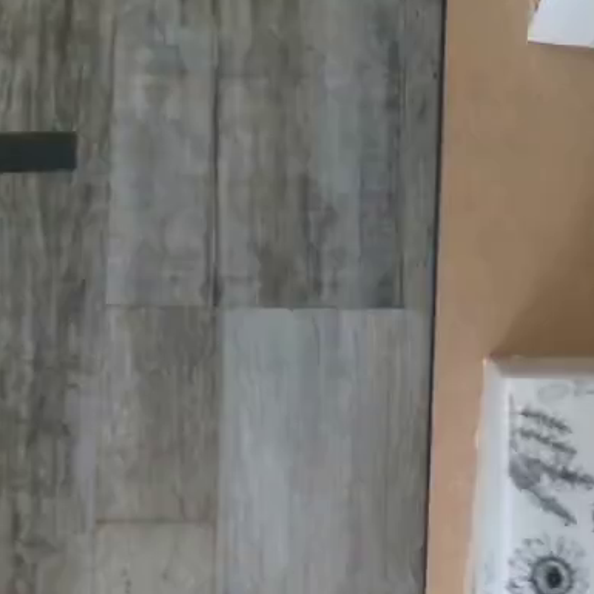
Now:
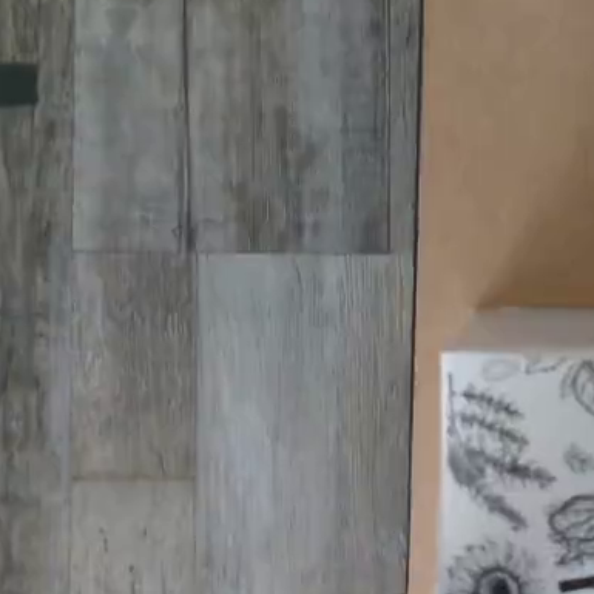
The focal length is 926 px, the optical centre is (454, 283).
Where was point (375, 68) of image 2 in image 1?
[391, 140]
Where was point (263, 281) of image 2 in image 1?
[283, 335]
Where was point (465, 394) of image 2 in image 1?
[523, 412]
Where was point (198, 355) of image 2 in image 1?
[221, 405]
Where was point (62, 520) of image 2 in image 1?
[86, 564]
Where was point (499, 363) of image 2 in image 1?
[552, 387]
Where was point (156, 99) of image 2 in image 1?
[187, 166]
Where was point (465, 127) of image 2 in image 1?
[479, 193]
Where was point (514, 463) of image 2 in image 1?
[565, 470]
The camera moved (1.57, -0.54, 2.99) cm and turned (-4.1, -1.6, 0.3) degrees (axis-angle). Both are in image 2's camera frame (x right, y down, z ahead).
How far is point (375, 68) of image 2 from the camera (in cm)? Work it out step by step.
Same point in image 1: (391, 140)
Lens distortion: small
With the camera's turn undone = (391, 140) rotated by (4.1, 1.6, -0.3) degrees = (415, 72)
Disparity in x = 415 - 375 = 40 px
Pixels from centre = 415 - 454 = -39 px
Depth = (focal length · move right - pixels from centre · move ahead) / disparity = (926 · 1.57 - (-39) · 2.99) / 40 = (1453.82 - (-116.61)) / 40 = 1570.43 / 40 = 39.3 cm
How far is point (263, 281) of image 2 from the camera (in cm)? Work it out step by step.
Same point in image 1: (283, 335)
Lens distortion: small
With the camera's turn undone = (283, 335) rotated by (4.1, 1.6, -0.3) degrees = (310, 269)
Disparity in x = 310 - 263 = 47 px
Pixels from centre = 310 - 454 = -144 px
Depth = (focal length · move right - pixels from centre · move ahead) / disparity = (926 · 1.57 - (-144) · 2.99) / 47 = (1453.82 - (-430.56)) / 47 = 1884.38 / 47 = 40.1 cm
